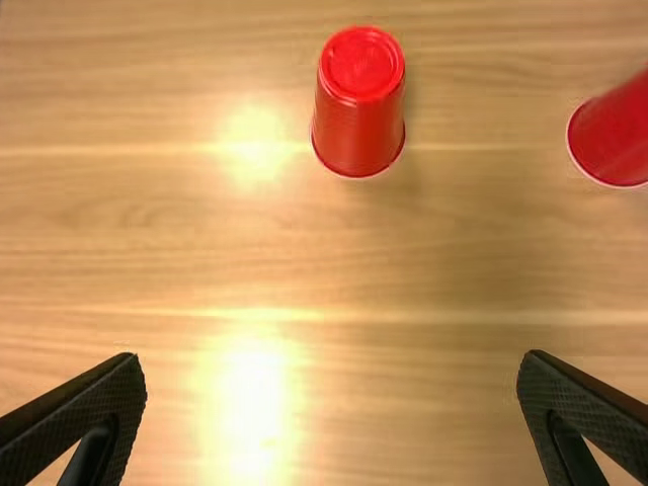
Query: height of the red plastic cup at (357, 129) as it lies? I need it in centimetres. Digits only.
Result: 11.3
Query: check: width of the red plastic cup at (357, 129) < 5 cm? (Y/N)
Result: N
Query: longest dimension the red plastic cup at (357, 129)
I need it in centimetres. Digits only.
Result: 13.1
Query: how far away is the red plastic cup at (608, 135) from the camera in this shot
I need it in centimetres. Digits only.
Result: 33.9
